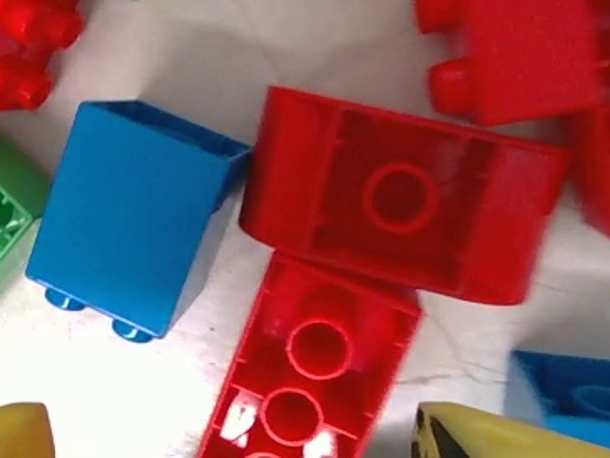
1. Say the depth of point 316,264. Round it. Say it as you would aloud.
thirteen centimetres
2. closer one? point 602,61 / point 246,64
point 602,61
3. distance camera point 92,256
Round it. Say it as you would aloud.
thirteen centimetres
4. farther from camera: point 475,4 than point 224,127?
no
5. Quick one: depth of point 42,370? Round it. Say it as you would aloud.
seventeen centimetres
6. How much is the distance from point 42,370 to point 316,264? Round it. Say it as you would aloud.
eight centimetres
